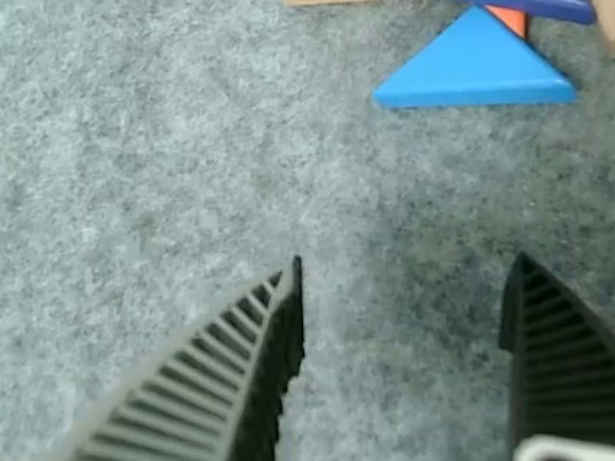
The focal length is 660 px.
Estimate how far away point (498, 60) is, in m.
0.140
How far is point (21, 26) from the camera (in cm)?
19.5
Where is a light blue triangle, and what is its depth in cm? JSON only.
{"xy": [477, 63], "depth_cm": 14.1}
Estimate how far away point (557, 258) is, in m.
0.136
